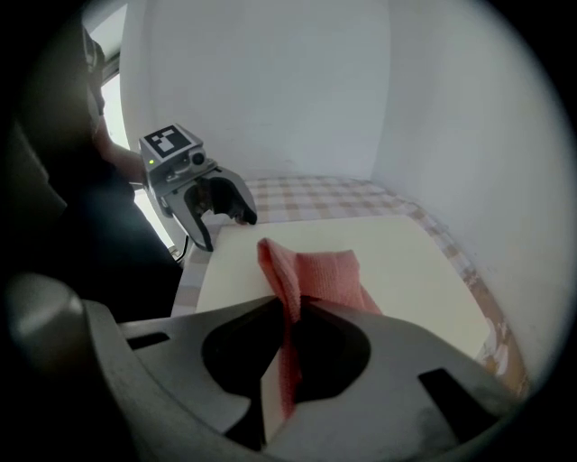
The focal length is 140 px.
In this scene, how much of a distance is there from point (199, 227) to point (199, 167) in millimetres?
94

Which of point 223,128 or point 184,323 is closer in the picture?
point 184,323

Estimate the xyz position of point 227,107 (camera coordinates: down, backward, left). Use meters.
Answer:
(-0.427, -0.368, 0.221)

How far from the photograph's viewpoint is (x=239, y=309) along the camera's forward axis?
7.2 centimetres

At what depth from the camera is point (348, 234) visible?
181mm

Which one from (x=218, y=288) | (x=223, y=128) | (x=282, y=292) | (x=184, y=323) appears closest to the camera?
(x=184, y=323)

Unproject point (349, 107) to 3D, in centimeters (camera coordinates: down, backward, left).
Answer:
(-46.8, -40.6, -23.4)

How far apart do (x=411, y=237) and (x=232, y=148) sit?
0.599m

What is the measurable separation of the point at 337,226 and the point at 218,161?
526 millimetres

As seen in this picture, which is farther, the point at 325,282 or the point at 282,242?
the point at 282,242

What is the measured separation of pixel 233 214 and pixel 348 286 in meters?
0.192

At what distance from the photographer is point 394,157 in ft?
1.437

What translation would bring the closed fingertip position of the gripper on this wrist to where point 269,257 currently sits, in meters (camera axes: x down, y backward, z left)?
(-0.028, -0.003, 0.010)

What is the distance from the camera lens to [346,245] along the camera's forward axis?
0.165 meters

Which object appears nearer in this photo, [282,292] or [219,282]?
[282,292]

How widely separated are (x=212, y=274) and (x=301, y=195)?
0.327 meters

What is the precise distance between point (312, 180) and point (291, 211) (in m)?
0.233

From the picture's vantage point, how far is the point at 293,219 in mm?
302

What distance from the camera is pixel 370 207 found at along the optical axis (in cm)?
35.7

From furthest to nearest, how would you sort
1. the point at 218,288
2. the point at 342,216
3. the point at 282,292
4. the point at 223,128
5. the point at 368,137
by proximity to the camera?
the point at 368,137
the point at 223,128
the point at 342,216
the point at 218,288
the point at 282,292

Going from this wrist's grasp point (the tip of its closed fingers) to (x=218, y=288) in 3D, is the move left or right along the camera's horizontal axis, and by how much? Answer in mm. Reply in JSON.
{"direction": "left", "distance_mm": 63}

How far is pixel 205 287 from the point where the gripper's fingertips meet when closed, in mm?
78

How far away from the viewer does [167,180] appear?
0.141m

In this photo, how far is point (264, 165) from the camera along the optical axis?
1.706 ft

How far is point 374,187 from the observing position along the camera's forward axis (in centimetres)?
46.3

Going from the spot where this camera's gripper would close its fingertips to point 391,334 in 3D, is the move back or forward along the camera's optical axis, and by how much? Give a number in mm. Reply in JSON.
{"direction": "back", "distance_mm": 65}

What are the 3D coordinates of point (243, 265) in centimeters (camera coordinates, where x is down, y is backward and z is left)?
(4.1, -14.0, 4.9)
